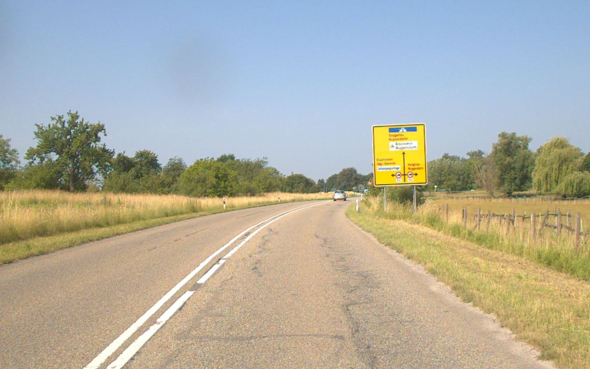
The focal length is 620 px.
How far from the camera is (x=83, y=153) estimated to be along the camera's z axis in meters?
68.1

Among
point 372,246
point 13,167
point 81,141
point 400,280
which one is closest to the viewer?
point 400,280

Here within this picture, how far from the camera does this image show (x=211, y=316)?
7543 mm

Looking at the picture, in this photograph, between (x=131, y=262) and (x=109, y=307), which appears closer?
(x=109, y=307)

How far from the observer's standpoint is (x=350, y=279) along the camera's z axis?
34.8ft

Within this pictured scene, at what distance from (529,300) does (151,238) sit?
1385cm

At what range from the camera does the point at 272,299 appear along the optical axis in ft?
28.5

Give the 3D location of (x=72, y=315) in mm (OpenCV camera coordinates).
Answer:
(-2687, 1511, 7555)

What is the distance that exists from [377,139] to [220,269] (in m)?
25.8

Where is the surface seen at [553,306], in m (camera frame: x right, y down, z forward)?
(3.05, 1.37, 7.31)

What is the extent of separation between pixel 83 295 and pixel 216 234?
489 inches

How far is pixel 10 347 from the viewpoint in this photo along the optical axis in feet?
19.8

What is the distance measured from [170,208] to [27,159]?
125ft

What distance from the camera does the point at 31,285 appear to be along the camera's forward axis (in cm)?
1001

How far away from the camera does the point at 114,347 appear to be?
239 inches

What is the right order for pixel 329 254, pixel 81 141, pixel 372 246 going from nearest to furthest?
pixel 329 254
pixel 372 246
pixel 81 141

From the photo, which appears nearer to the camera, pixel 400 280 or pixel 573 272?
pixel 400 280

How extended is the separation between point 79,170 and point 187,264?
199 ft

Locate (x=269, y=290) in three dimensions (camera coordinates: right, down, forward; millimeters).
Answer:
(-397, 1547, 9579)

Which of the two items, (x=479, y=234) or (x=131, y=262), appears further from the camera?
(x=479, y=234)

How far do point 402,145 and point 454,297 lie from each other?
28.3 metres

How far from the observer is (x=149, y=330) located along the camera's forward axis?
6.78 metres

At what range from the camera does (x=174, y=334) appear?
6601 mm
